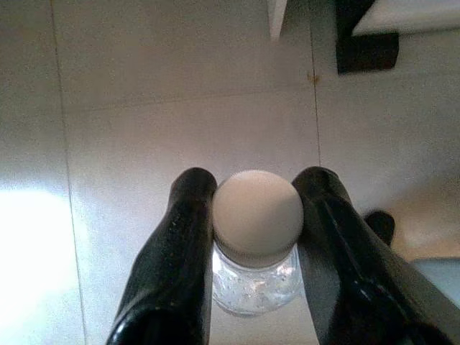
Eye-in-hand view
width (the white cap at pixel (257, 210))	2.5cm
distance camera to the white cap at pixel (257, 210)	8.3cm
